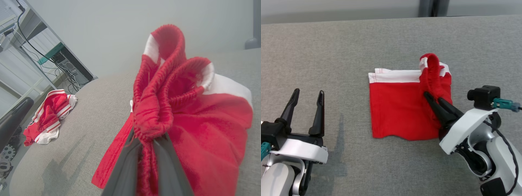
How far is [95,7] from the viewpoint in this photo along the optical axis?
65.0cm

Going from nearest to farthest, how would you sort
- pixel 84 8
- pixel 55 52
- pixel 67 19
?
1. pixel 84 8
2. pixel 67 19
3. pixel 55 52

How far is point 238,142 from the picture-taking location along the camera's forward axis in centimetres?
11.7

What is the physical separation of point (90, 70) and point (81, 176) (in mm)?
908

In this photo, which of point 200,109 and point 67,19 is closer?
point 200,109

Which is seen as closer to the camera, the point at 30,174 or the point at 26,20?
the point at 30,174

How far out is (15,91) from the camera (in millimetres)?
2266

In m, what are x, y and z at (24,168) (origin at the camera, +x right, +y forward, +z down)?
(-0.307, 0.400, 0.204)

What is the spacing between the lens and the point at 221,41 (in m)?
0.49

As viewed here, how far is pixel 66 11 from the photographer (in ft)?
2.44

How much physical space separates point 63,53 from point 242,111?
5.891 ft

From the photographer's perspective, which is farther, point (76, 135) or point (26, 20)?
point (26, 20)

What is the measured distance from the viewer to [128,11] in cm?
59.5

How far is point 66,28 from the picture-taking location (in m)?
0.83

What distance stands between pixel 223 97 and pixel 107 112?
0.841 ft

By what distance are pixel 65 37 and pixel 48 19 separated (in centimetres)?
11.6

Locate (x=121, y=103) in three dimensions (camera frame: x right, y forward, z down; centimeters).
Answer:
(-2.2, 32.7, 1.3)

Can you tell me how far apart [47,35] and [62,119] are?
8.845 ft

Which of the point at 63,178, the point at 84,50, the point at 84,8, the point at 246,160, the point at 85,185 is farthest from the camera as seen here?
the point at 84,50

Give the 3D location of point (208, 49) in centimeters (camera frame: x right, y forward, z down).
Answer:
(32.1, 53.3, -20.1)

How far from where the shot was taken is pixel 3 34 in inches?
49.65

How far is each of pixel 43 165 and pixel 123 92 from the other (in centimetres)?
27.0

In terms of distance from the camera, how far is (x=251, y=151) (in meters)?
0.12
